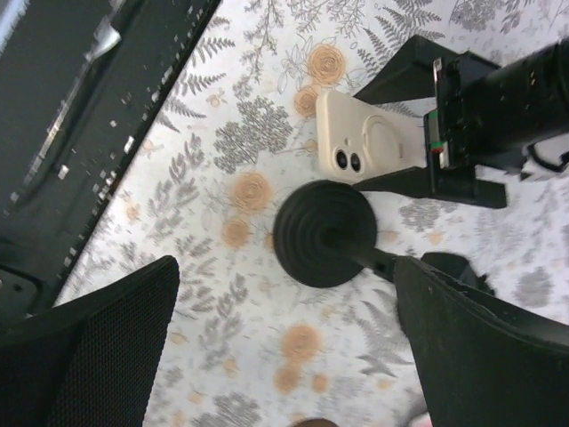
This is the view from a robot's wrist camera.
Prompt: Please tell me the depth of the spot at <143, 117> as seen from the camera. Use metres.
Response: 0.347 m

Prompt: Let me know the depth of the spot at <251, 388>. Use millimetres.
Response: 408 mm

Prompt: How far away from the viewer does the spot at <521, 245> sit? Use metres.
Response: 0.472 m

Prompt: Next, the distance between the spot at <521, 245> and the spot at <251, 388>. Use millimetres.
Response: 368 mm

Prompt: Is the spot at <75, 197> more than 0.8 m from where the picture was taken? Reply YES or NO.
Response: NO

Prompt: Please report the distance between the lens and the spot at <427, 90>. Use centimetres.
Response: 32.1 cm

